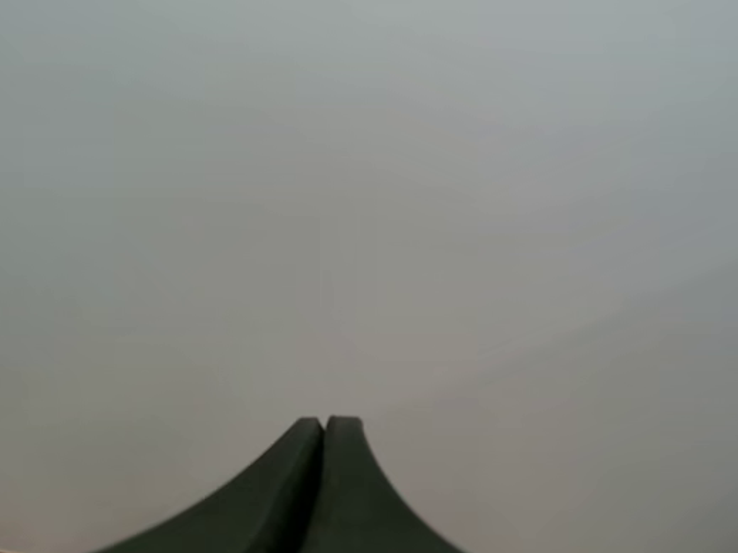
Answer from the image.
I'm wondering how far the spot at <396, 320> is from the spot at <346, 317>.
1) 0.025 meters 2) 0.038 meters
-> 2
Range to the spot at <208, 373>?
1) 1.407 meters 2) 0.667 meters 3) 0.459 meters 4) 0.969 meters
-> 3
farther from camera: the spot at <512, 435> or the spot at <36, 535>?
1) the spot at <512, 435> 2) the spot at <36, 535>
-> 2
How far does the camera sit from the spot at <346, 317>?
1) 0.700 meters 2) 0.416 meters
-> 2
How far back from the lens is the spot at <396, 320>?
1) 0.411 meters 2) 0.645 meters 3) 0.262 meters 4) 0.167 meters
-> 1
If you stretched a string from the spot at <447, 196> straight to the spot at <36, 535>, how long would it be?
1) 0.362 meters 2) 1.761 meters 3) 1.039 meters 4) 0.614 meters
-> 4
camera to the spot at <696, 437> distance pls
1) 0.413 meters 2) 0.782 meters 3) 2.803 meters 4) 1.480 meters
-> 1
What distance is there between the spot at <696, 437> and the spot at <208, 373>?
1) 0.193 meters 2) 0.392 meters
-> 2
